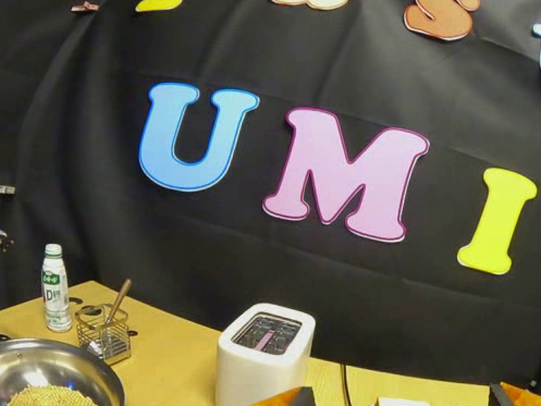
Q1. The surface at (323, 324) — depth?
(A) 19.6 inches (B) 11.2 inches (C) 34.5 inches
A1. (C) 34.5 inches

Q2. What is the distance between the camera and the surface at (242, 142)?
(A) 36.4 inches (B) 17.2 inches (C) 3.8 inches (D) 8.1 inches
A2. (A) 36.4 inches

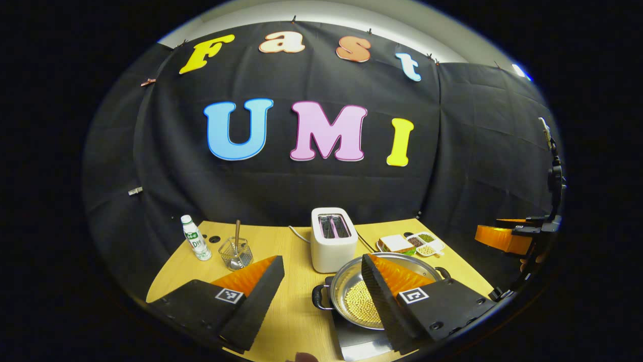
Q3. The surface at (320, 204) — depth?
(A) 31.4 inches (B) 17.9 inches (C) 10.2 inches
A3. (A) 31.4 inches

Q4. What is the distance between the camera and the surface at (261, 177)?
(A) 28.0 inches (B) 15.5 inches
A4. (A) 28.0 inches

